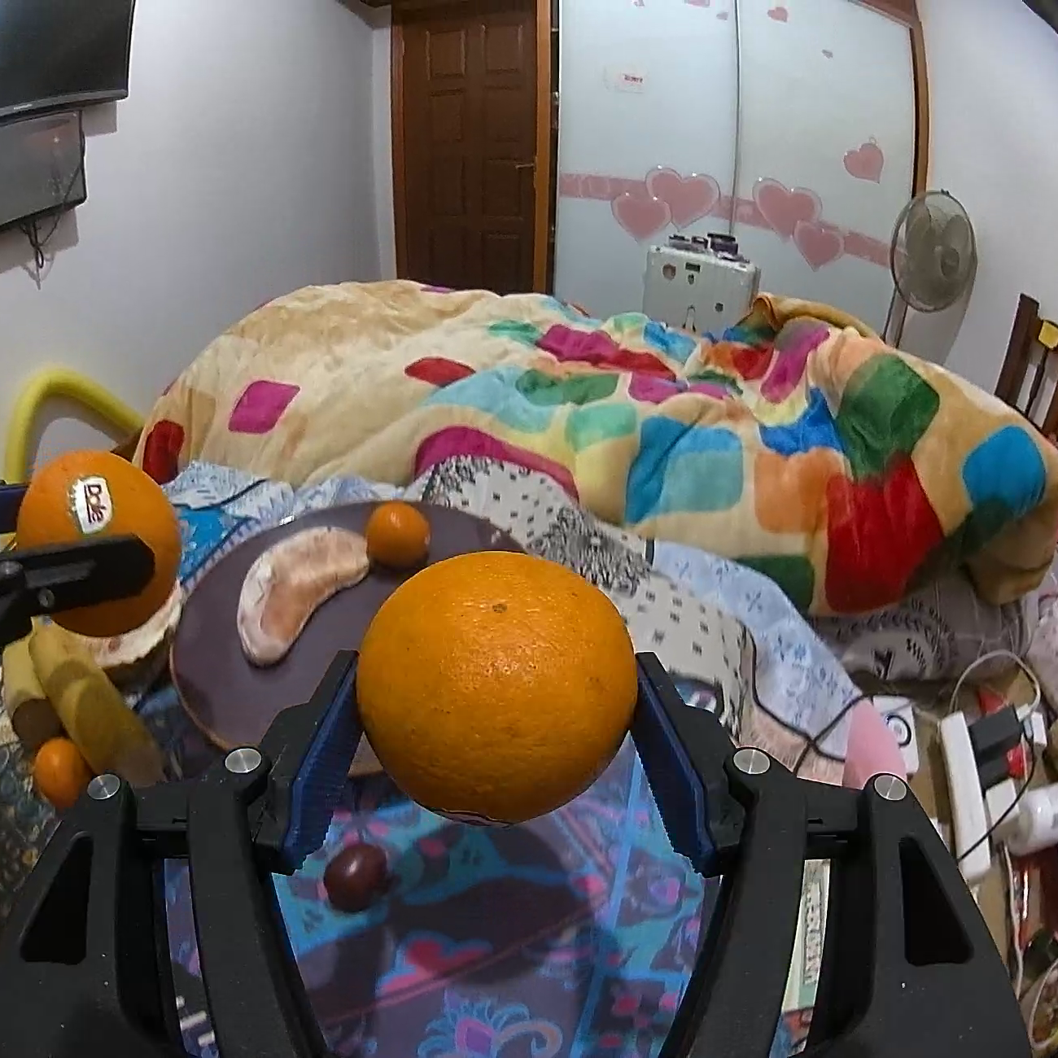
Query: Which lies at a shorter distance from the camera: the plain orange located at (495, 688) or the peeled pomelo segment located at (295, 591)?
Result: The plain orange is closer.
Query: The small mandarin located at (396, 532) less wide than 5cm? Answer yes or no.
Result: yes
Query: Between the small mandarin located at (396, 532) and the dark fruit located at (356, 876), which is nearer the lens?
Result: It looks like the dark fruit is nearer.
